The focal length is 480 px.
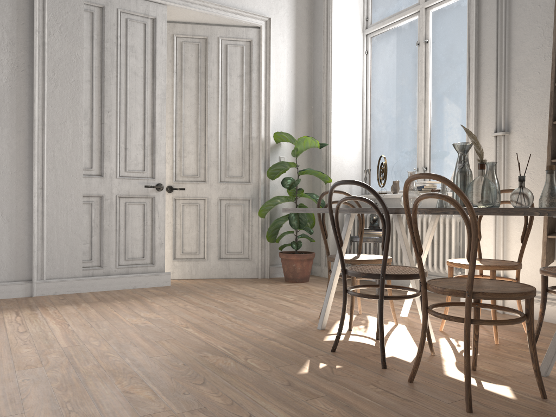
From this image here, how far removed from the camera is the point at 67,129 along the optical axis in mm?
4336

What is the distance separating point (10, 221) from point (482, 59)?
4.12 meters

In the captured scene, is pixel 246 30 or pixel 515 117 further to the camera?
pixel 246 30

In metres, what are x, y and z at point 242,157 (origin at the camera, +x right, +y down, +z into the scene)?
(-0.40, -0.62, 5.39)

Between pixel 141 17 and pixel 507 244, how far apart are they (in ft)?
12.8

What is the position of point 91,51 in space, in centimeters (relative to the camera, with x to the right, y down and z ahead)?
(-174, -150, 448)

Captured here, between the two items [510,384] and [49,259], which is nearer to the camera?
[510,384]

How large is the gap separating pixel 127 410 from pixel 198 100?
4.01 meters

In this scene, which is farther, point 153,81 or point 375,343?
point 153,81

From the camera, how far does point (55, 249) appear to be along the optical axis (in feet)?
14.1

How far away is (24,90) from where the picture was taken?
4.16 meters

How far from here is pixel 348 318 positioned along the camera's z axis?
3421mm

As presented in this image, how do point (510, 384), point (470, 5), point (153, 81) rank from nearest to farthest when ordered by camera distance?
point (510, 384) → point (470, 5) → point (153, 81)

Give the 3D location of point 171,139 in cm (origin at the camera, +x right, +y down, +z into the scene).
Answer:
(-116, -79, 525)

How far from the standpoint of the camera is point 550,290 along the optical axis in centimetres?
262

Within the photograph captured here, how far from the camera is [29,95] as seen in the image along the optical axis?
13.7 ft

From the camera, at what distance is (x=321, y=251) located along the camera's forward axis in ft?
18.1

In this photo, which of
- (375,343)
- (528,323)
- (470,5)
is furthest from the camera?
(470,5)

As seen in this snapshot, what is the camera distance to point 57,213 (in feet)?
14.1

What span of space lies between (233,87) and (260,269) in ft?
6.76

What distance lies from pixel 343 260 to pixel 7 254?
3050 millimetres

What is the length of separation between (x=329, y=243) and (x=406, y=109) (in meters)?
1.68

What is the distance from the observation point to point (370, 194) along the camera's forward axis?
5.32 m
